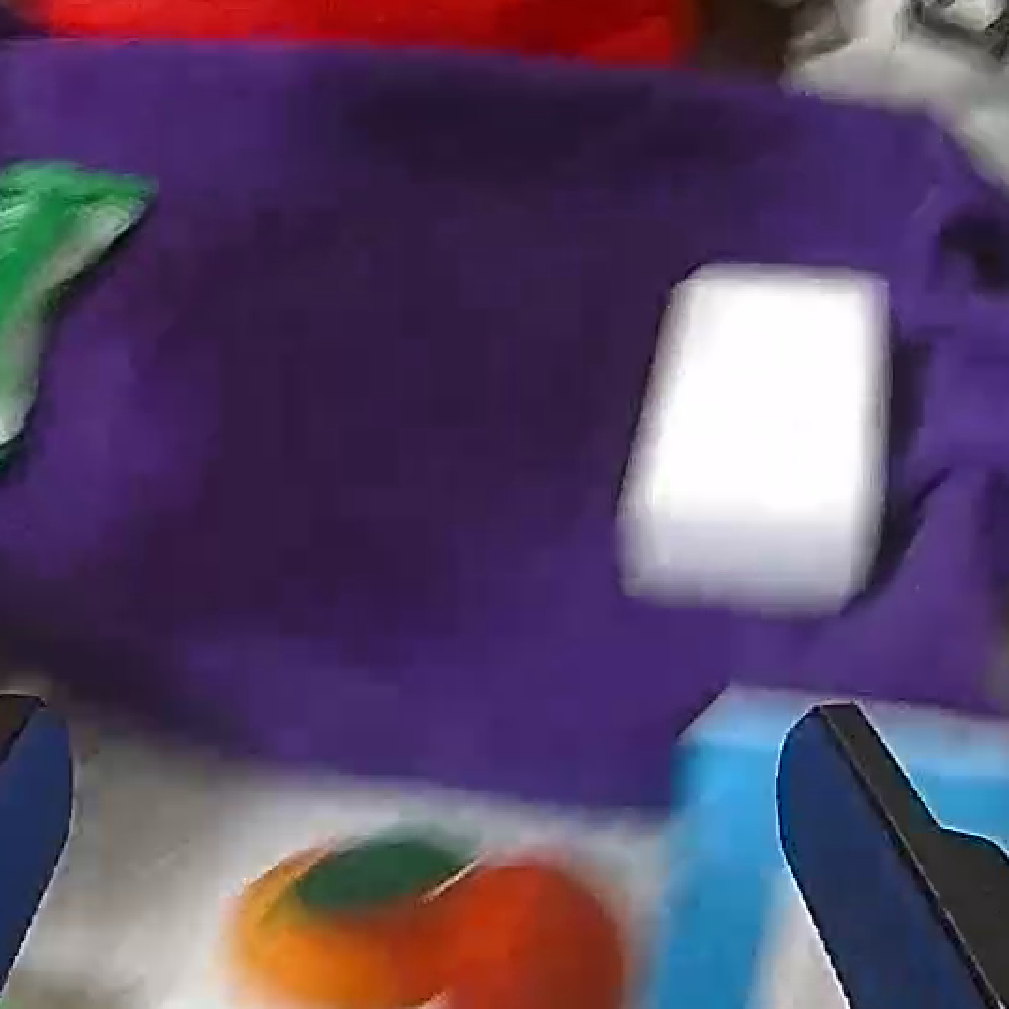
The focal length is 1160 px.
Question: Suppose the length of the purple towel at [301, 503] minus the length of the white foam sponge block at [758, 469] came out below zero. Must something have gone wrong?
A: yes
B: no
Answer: A

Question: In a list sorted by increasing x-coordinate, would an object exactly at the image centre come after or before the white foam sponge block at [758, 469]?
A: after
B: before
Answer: B

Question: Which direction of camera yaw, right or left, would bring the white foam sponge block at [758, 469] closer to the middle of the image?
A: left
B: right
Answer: B

